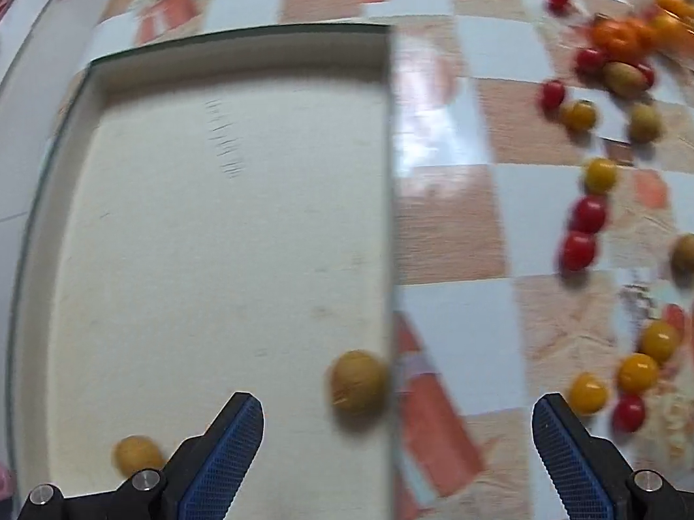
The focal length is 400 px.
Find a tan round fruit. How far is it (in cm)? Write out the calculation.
Position in the image: (358, 378)
Edge pixels: (328, 382), (386, 382)
Apparent size = 386 − 328 = 58 px
Real size ≈ 2.4 cm
Depth = focal length × real size / apparent size = 400 × 2.4 / 58 = 16.6 cm
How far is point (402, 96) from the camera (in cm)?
22.1
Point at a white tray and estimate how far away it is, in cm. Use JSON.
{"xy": [209, 251], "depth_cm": 18.8}
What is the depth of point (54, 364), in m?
0.17
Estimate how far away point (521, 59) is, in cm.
23.4
